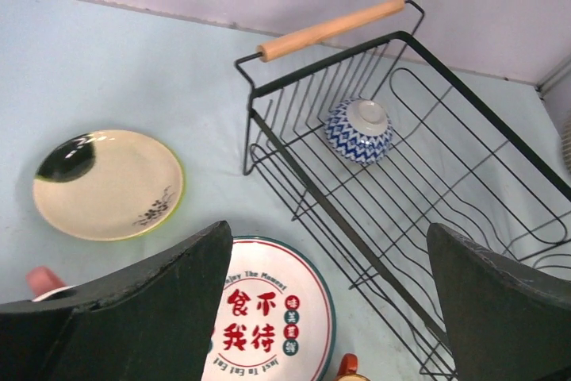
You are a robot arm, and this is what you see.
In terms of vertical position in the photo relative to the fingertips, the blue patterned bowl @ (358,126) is further up.
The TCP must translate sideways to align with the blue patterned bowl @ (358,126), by 0.04 meters right.
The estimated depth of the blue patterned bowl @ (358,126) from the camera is 0.51 meters.
